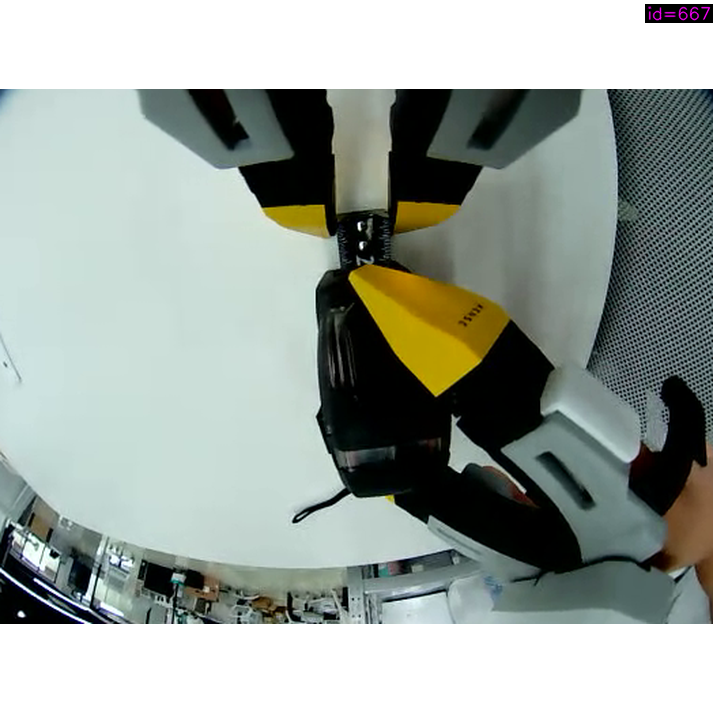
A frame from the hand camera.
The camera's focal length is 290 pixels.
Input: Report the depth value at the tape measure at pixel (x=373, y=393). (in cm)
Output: Somewhere near 8.8 centimetres.
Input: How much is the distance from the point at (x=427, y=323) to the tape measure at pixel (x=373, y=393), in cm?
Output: They're about 2.8 centimetres apart.
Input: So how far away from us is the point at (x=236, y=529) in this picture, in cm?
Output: I'd say 29.3 centimetres.
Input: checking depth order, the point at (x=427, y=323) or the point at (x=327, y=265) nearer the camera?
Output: It looks like the point at (x=427, y=323) is nearer.
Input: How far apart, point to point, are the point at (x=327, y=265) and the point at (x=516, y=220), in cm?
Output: ~10.4 centimetres
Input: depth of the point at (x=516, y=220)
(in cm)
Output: About 12.5 centimetres.
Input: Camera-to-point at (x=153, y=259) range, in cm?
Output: Around 12.4 centimetres.
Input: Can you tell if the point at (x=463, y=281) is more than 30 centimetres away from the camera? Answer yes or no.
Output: no
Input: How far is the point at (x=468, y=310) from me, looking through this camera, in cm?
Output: Looks like 7.6 centimetres.
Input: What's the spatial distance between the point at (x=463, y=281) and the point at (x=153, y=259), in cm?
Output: approx 17.1 centimetres
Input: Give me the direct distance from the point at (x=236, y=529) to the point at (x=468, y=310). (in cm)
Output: They're about 36.5 centimetres apart.
